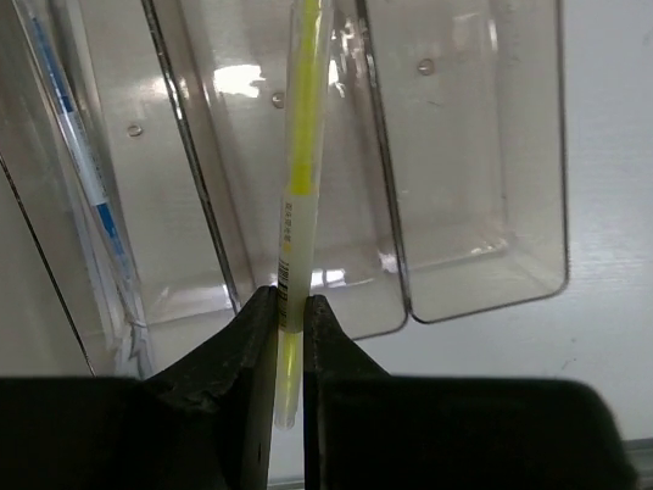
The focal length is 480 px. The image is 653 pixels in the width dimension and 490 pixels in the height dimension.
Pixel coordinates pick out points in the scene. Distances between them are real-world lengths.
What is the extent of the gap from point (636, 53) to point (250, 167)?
0.215 metres

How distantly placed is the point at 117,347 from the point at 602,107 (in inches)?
12.35

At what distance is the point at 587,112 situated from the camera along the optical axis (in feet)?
0.876

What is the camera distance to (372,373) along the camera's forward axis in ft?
0.269

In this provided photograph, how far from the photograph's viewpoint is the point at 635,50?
258 millimetres

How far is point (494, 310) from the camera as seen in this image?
0.304 metres

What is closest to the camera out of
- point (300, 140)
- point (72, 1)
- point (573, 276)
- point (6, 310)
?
point (300, 140)

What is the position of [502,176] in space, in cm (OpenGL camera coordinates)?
(10.0, 3.9, -27.5)

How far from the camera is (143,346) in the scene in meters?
0.290

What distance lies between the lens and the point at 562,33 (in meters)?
0.252

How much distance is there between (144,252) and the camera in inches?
10.62

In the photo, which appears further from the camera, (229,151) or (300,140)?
(229,151)

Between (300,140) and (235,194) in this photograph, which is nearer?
(300,140)

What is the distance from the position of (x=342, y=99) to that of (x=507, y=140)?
9.5cm

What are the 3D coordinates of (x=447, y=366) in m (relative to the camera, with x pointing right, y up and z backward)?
(0.079, -0.079, -0.315)

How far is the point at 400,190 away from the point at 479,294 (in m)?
0.085

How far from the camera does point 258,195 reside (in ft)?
0.871

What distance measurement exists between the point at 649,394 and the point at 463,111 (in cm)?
24.6

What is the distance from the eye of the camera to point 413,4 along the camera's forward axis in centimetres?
24.1

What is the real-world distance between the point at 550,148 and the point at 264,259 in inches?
6.82

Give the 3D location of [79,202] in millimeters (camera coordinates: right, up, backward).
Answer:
(-133, 23, -253)

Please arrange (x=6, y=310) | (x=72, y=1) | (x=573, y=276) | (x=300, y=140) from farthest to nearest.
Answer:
(x=573, y=276) → (x=6, y=310) → (x=72, y=1) → (x=300, y=140)
